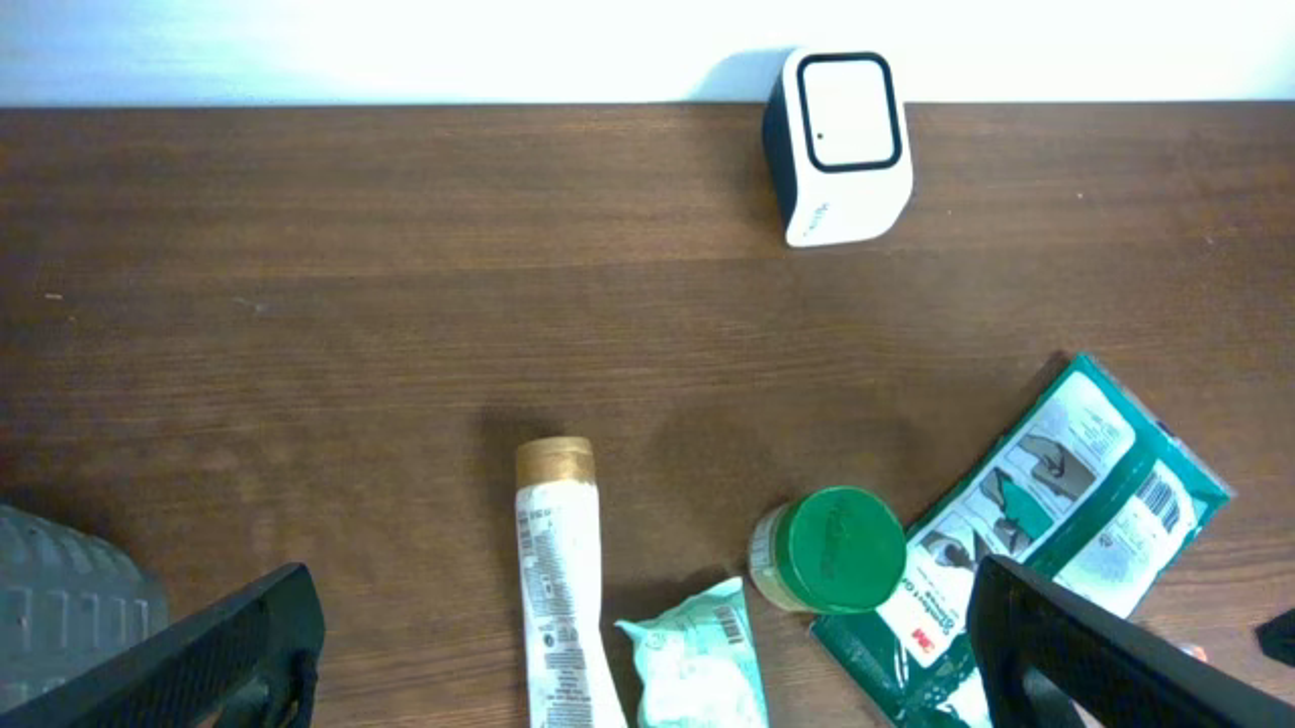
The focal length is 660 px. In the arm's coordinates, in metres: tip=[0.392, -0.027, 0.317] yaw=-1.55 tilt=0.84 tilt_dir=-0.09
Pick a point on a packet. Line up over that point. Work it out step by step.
Packet: at (695, 646)
Going straight down, the gripper lands at: (586, 620)
Gap right in the image ≈ 0.062 m
Gap up in the image ≈ -0.013 m
Image right, in the arm's axes = (cos(yaw), sin(yaw)) = (cos(-1.55), sin(-1.55)) = (0.021, -1.000)
Image up, in the arm's axes = (-sin(yaw), cos(yaw)) = (1.000, 0.021)
Move = gap right × image right + gap up × image up = 0.062 × (0.021, -1.000) + (-0.013) × (1.000, 0.021) = (-0.012, -0.062) m
New position = tip + move = (0.392, -0.027) + (-0.012, -0.062) = (0.380, -0.089) m
Distance to move = √((-0.012)² + (-0.062)²) = 0.063 m
Lined up before moving (within 0.02 m)? 0.063 ≥ 0.02, so no
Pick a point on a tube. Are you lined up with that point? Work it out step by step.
Tube: at (569, 676)
Going straight down, the gripper lands at: (586, 620)
Gap right in the image ≈ -0.008 m
Gap up in the image ≈ -0.029 m
Image right, in the arm's axes = (cos(yaw), sin(yaw)) = (cos(-1.55), sin(-1.55)) = (0.021, -1.000)
Image up, in the arm's axes = (-sin(yaw), cos(yaw)) = (1.000, 0.021)
Move = gap right × image right + gap up × image up = -0.008 × (0.021, -1.000) + (-0.029) × (1.000, 0.021) = (-0.029, 0.007) m
New position = tip + move = (0.392, -0.027) + (-0.029, 0.007) = (0.363, -0.020) m
Distance to move = √((-0.029)² + 0.007²) = 0.030 m
Lined up (within 0.02 m)? 0.030 ≥ 0.02, so no
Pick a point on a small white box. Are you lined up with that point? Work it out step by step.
Small white box: at (834, 112)
Going straight down, the gripper lands at: (586, 620)
Gap right in the image ≈ 0.160 m
Gap up in the image ≈ 0.335 m
Image right, in the arm's axes = (cos(yaw), sin(yaw)) = (cos(-1.55), sin(-1.55)) = (0.021, -1.000)
Image up, in the arm's axes = (-sin(yaw), cos(yaw)) = (1.000, 0.021)
Move = gap right × image right + gap up × image up = 0.160 × (0.021, -1.000) + 0.335 × (1.000, 0.021) = (0.338, -0.153) m
New position = tip + move = (0.392, -0.027) + (0.338, -0.153) = (0.730, -0.180) m
Distance to move = √(0.338² + (-0.153)²) = 0.371 m
Lined up (within 0.02 m)? 0.371 ≥ 0.02, so no
